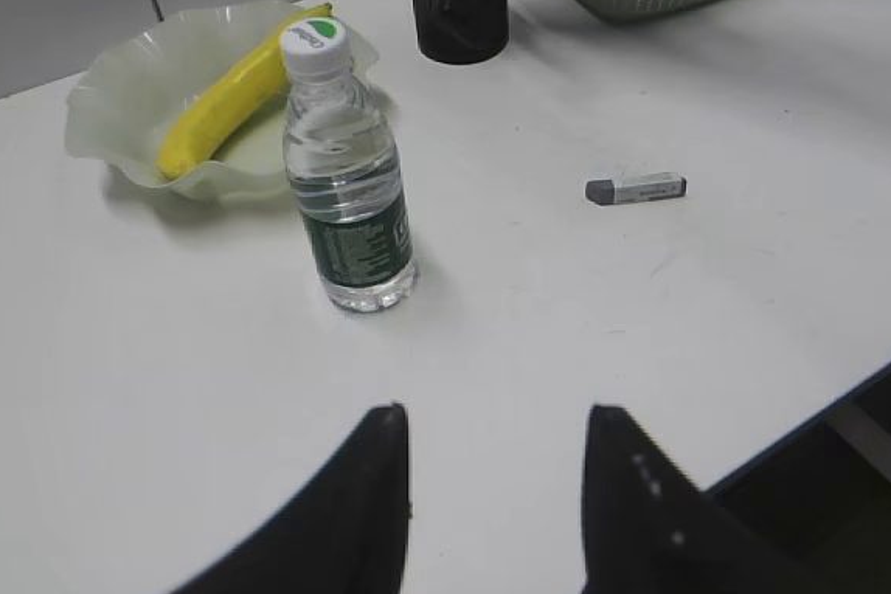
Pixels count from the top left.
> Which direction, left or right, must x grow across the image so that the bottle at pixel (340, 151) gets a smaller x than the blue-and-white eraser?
right
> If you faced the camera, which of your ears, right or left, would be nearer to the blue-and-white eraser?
left
